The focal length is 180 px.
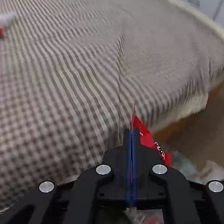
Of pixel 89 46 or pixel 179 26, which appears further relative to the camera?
pixel 179 26

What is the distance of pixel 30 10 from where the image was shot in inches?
18.25

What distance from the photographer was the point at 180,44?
43.9cm

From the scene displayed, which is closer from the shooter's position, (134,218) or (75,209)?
(75,209)

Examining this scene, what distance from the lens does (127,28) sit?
0.455 m

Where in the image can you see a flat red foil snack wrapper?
(149,138)

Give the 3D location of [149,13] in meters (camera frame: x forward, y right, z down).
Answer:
(0.554, 0.124, -0.337)

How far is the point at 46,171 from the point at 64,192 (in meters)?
0.170

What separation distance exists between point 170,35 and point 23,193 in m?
0.506

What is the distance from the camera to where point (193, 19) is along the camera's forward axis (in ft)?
1.924

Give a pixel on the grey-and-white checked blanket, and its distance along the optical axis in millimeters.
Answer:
(62, 73), 301 millimeters

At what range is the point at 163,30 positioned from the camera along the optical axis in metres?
0.485

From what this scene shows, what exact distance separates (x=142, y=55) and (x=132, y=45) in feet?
0.144

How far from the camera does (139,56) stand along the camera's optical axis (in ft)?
1.242

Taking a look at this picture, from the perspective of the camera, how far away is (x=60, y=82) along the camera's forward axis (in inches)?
11.32

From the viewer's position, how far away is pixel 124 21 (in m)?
0.485

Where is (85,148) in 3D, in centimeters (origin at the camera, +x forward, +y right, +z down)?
(25.4, -3.8, 5.3)

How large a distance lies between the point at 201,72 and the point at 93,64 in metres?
0.252
